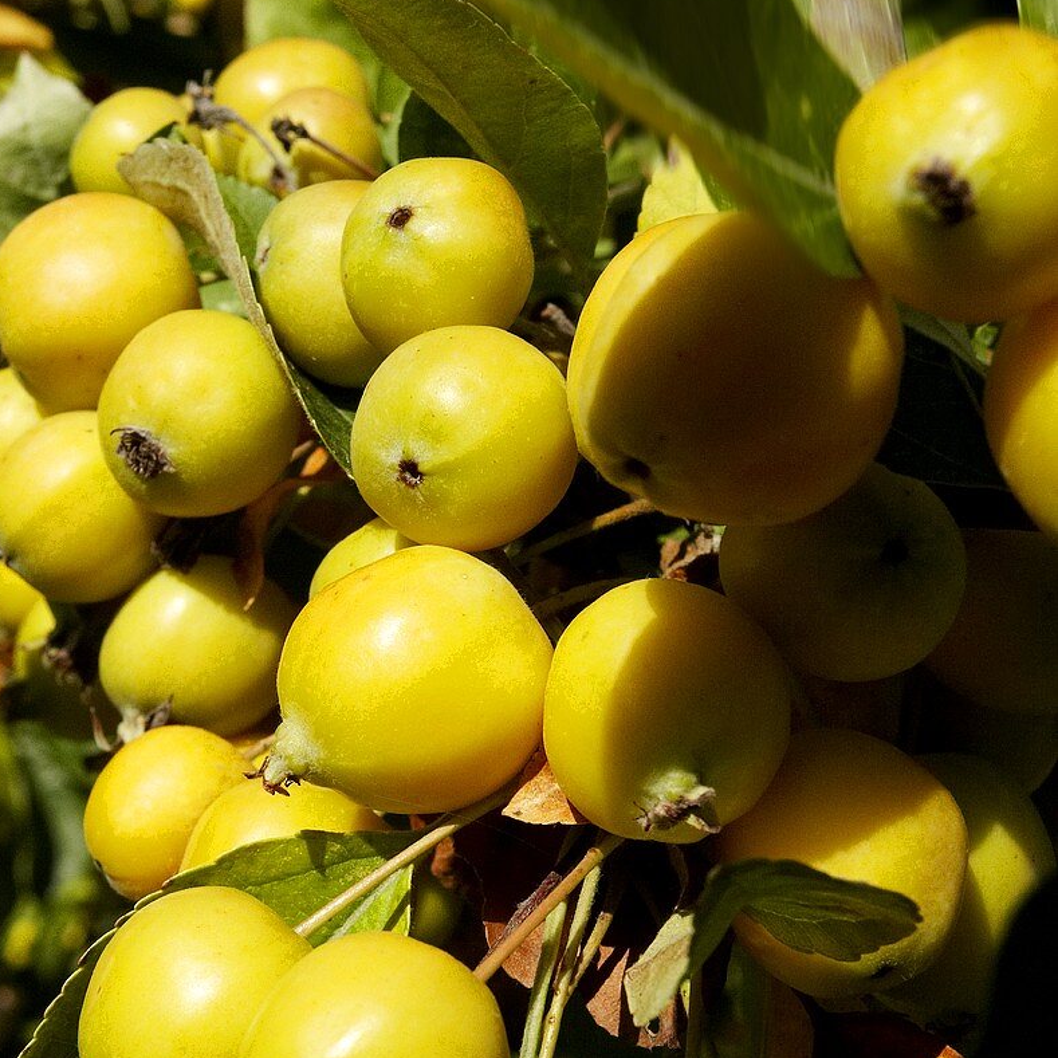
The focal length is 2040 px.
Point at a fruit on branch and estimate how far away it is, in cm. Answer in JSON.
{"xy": [731, 374], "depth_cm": 16.7}
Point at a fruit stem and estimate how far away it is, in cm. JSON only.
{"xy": [401, 861], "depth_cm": 20.4}
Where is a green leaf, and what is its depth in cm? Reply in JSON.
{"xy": [231, 250], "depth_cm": 22.8}
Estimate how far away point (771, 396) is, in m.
0.167
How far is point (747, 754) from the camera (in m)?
0.184
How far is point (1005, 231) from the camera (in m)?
0.161
